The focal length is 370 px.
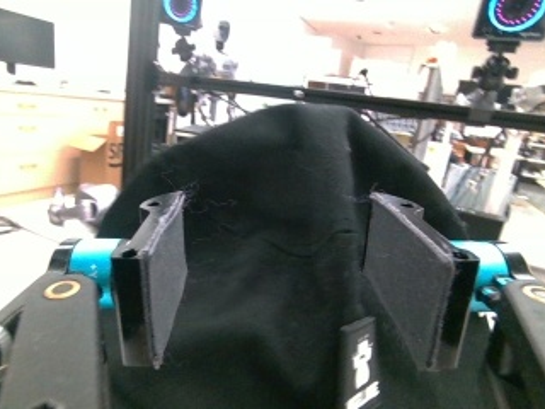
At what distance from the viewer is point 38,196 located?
9.230ft

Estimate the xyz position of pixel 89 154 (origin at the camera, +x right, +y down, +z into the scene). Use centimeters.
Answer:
(-152.6, -41.9, 294.8)

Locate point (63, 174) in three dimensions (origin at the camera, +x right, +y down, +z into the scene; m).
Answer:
(-1.773, -0.253, 2.986)

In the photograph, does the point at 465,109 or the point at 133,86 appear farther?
the point at 133,86

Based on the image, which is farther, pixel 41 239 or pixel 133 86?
pixel 41 239

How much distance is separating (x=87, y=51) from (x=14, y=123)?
4.240 ft

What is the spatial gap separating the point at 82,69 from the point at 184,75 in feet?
9.153

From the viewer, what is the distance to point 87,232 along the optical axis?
230.4 cm

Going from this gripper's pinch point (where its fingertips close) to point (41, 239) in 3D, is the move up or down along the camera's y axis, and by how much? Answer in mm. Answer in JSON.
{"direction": "down", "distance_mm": 211}

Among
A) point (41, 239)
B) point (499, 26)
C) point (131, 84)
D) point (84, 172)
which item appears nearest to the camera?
point (499, 26)

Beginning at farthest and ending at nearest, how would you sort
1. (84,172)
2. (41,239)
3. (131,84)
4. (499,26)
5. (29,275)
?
(84,172) → (41,239) → (29,275) → (131,84) → (499,26)

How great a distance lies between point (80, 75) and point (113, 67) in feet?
1.350

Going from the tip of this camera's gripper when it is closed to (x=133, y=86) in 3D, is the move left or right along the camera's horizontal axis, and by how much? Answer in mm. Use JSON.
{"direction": "left", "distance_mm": 496}

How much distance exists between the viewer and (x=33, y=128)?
8.734 feet

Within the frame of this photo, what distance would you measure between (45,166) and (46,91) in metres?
0.587

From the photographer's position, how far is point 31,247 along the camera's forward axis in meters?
2.062

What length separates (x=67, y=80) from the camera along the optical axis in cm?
330.5

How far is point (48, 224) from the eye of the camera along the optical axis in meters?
2.371

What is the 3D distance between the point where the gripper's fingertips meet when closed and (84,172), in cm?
332.3

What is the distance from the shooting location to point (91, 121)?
317.1 cm

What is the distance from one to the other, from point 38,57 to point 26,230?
1.655 meters

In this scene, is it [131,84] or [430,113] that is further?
[131,84]

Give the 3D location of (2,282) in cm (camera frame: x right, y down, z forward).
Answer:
(-131.4, 37.8, 167.8)

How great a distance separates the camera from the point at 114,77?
3780 mm

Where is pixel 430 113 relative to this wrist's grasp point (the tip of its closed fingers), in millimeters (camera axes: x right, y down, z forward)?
(387, -233, 834)

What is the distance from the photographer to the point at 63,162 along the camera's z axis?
116.84 inches

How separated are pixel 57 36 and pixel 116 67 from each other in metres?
0.703
